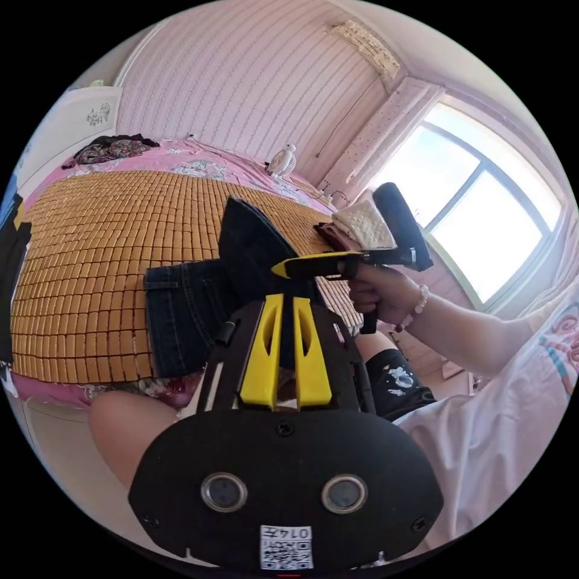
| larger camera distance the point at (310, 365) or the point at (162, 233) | the point at (162, 233) |
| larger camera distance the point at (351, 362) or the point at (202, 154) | the point at (202, 154) |
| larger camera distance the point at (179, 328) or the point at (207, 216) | the point at (207, 216) |
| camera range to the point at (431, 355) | 128.5 cm |
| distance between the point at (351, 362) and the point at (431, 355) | 191.3 cm |
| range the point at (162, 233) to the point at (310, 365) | 46.2 cm |
